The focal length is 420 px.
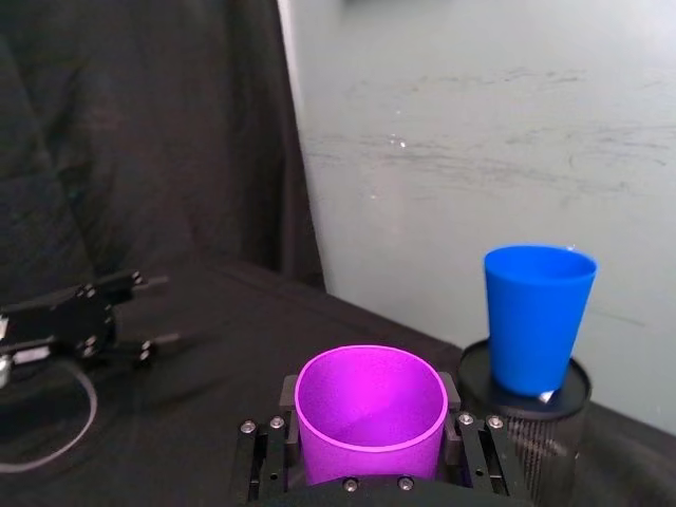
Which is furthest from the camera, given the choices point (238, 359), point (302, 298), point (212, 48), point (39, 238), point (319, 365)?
point (212, 48)

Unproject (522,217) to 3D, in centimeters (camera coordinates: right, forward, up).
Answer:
(29.2, 65.5, 5.9)

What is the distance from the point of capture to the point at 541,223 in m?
0.634

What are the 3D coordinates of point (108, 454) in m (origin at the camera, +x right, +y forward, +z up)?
(-0.202, 0.363, -0.177)

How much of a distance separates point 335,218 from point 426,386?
2.848ft

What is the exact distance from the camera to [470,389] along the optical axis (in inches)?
10.51

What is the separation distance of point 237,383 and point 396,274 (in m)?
0.531

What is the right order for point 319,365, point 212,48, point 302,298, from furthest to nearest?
1. point 212,48
2. point 302,298
3. point 319,365

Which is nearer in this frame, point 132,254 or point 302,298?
point 302,298

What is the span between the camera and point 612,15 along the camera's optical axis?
49.4 centimetres

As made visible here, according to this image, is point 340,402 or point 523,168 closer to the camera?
point 340,402

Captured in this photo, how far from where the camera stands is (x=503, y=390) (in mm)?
267

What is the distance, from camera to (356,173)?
2.986ft

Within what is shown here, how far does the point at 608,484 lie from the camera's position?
30.0 cm

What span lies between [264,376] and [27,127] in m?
0.569

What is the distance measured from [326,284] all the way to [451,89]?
0.608 m

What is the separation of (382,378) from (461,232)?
0.625 metres

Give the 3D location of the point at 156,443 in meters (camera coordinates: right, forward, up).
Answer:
(-0.163, 0.372, -0.171)

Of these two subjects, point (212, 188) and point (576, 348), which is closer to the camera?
point (576, 348)

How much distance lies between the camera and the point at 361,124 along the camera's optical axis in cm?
85.2

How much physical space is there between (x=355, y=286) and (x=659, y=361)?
2.028 feet

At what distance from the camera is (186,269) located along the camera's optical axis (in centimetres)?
76.9

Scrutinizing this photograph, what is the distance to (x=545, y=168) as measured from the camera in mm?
605
